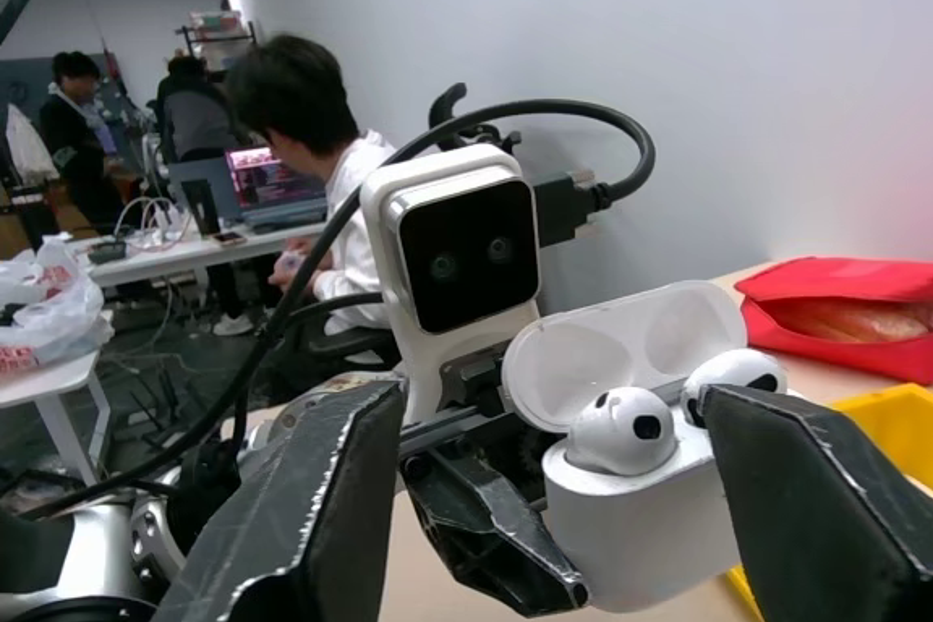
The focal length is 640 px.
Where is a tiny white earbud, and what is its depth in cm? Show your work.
Position in the image: (621, 436)
Opposite edges: (622, 387), (622, 475)
Size in pixels = 475 - 387 = 88 px
Physical size ≈ 1.7 cm
Distance from the camera = focal length · physical size / size in pixels = 640 · 1.7 / 88 = 12.4 cm
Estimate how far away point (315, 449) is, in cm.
7.0
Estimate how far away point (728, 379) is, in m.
0.133
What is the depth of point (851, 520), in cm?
6.4
